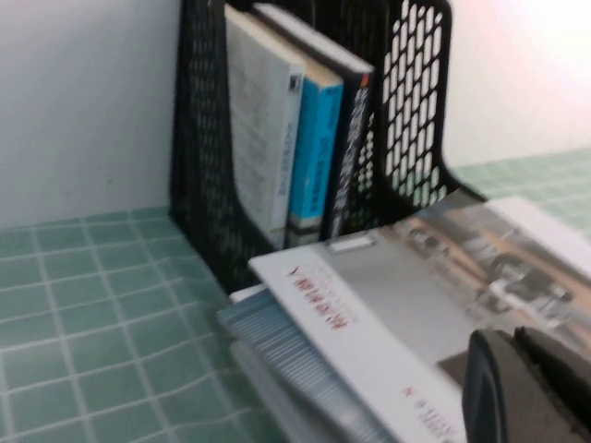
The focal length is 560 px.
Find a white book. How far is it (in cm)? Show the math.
Pixel: (265, 71)
Endpoints: (264, 30), (274, 244)
Size in pixels = √((274 - 264)² + (244 - 30)²) = 214 px
Real size ≈ 15.5 cm
Depth = focal length × real size / size in pixels = 560 × 15.5 / 214 = 40.6 cm
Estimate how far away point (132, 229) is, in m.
0.605
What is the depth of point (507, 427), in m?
0.078
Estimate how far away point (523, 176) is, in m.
0.833
